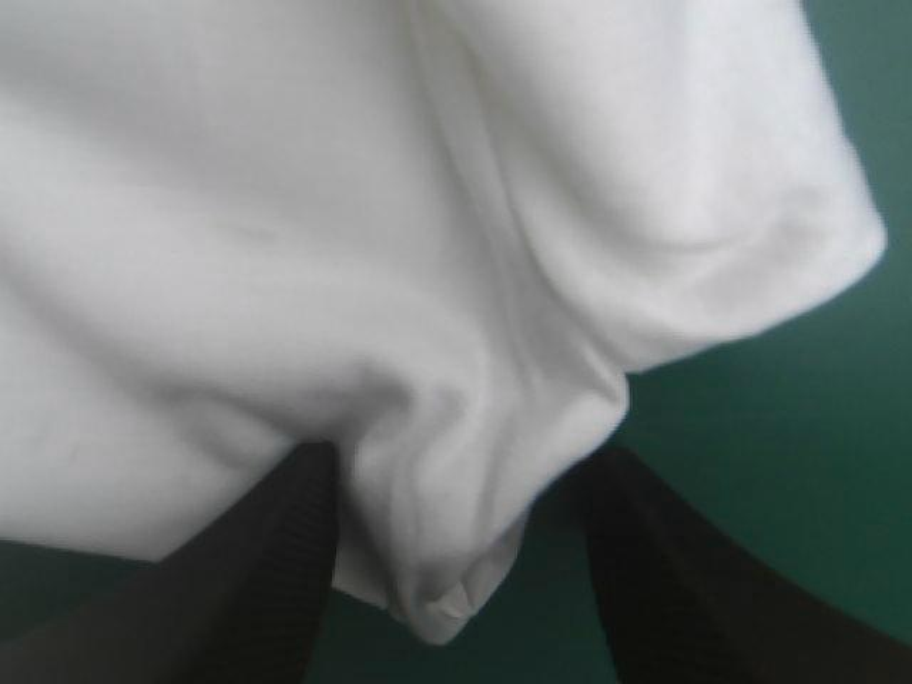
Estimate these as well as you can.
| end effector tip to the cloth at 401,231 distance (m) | 0.048 |
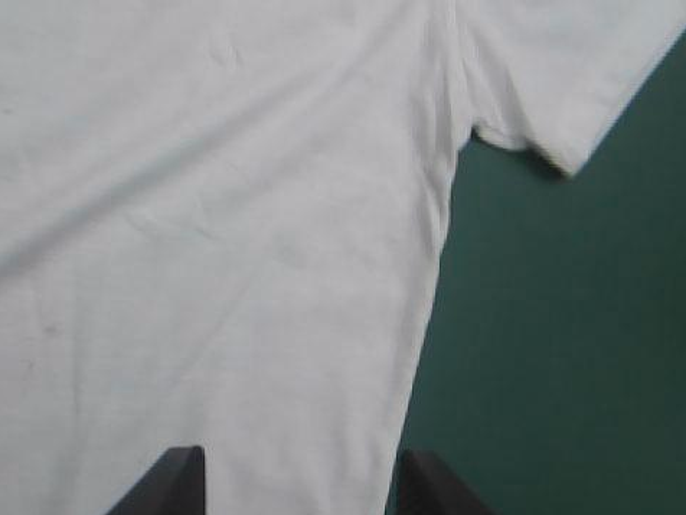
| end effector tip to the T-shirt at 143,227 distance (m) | 0.186 |
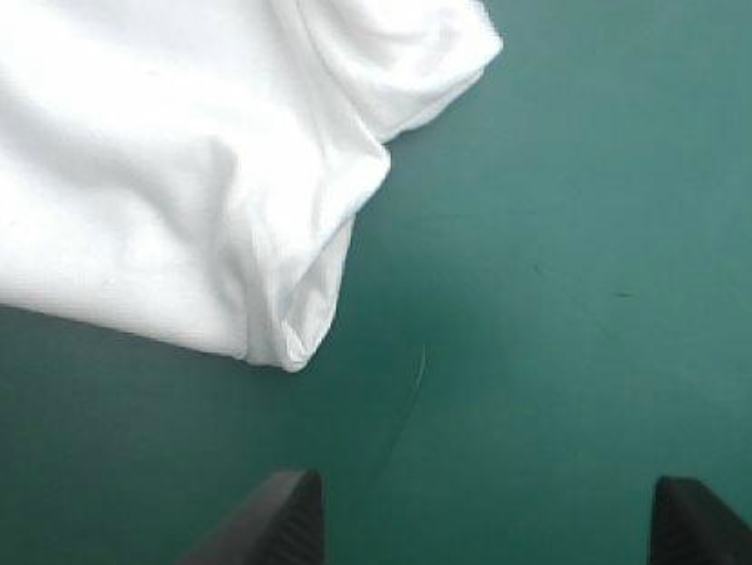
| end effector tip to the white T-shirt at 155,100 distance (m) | 0.146 |
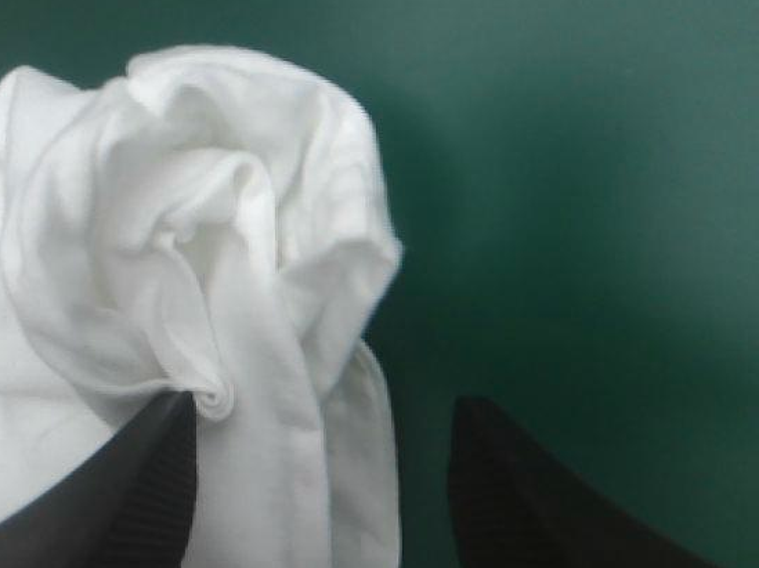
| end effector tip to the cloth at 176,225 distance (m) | 0.046 |
